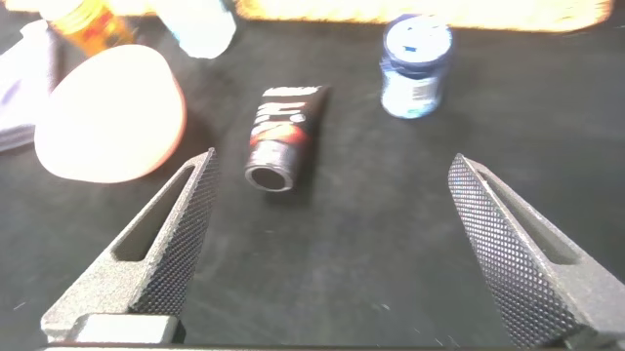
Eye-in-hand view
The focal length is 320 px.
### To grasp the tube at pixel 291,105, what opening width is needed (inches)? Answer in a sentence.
The real width of the tube at pixel 291,105 is roughly 2.3 in.

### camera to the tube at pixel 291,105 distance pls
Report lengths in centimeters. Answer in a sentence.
Measured from the camera, the tube at pixel 291,105 is 32.6 cm away.

